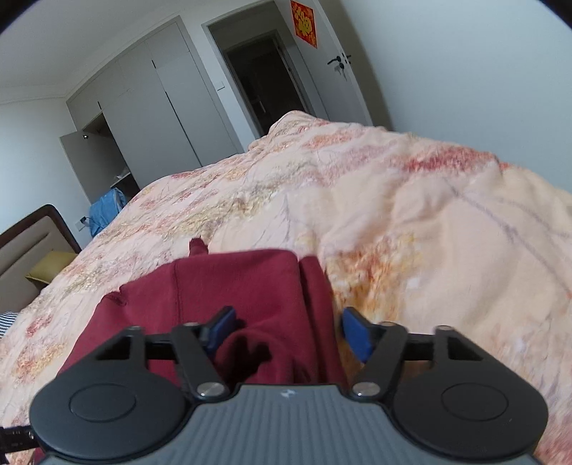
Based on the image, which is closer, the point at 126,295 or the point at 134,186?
the point at 126,295

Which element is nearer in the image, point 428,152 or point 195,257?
point 195,257

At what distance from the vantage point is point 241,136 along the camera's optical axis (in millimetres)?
2561

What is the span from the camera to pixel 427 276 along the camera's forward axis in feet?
0.49

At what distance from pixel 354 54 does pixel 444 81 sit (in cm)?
116.4

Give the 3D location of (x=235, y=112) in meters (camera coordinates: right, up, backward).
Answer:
(-0.546, 1.394, -2.438)

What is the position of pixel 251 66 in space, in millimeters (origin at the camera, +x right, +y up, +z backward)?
(-556, 2776, -3345)

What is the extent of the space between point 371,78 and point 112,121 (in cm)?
278.6

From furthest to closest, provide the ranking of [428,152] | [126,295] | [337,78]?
[337,78] > [428,152] > [126,295]

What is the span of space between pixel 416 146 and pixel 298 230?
0.23m

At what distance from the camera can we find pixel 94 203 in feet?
7.36

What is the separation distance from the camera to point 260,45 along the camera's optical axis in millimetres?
3221

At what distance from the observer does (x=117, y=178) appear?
2760 mm

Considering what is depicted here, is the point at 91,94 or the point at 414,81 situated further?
the point at 91,94

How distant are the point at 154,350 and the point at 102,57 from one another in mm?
3588

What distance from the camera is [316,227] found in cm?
26.7

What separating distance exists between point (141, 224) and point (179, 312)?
0.93m

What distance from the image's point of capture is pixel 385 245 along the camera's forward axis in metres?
0.20

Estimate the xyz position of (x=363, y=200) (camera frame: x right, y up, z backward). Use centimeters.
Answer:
(7.7, 4.9, -26.2)

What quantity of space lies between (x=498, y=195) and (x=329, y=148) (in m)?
0.39

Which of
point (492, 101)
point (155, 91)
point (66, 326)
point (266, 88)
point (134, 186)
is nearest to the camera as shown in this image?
point (66, 326)

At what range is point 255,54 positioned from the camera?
3283 mm

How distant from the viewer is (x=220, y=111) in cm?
240.9
